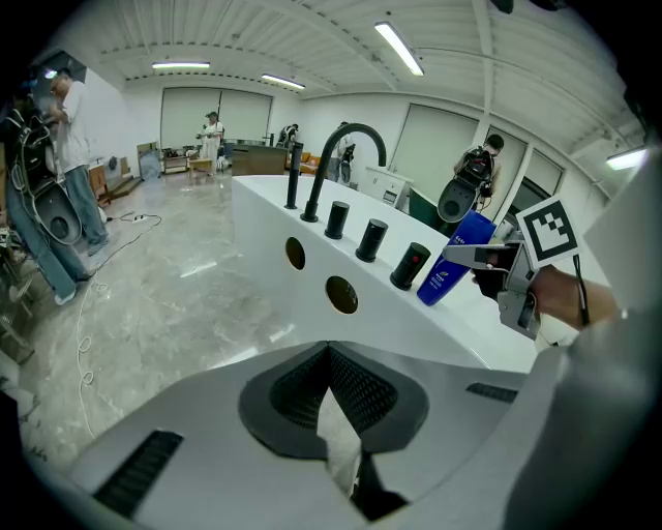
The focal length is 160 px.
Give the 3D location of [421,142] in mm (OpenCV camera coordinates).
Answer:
(2060, -2700, 2495)

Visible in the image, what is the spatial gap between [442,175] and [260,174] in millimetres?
3385

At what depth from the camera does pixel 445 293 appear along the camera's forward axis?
237 mm

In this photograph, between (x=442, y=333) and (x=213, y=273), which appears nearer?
(x=442, y=333)

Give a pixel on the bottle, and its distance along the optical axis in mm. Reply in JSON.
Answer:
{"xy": [441, 282], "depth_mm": 236}

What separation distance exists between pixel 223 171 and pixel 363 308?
206.96 inches

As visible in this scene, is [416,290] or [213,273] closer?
[416,290]

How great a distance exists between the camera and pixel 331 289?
0.43m

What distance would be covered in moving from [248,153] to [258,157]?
0.11 metres

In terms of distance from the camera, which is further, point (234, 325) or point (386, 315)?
point (234, 325)

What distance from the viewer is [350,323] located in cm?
41.2

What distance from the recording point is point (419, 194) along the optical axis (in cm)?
237.9

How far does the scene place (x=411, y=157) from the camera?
2778mm

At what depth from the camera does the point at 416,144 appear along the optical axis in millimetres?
2586

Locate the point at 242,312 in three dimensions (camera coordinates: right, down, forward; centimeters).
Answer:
(-45.3, 24.3, 77.3)

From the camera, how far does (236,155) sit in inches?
63.28

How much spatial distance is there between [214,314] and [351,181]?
436.4 centimetres

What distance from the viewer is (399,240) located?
1.746 ft
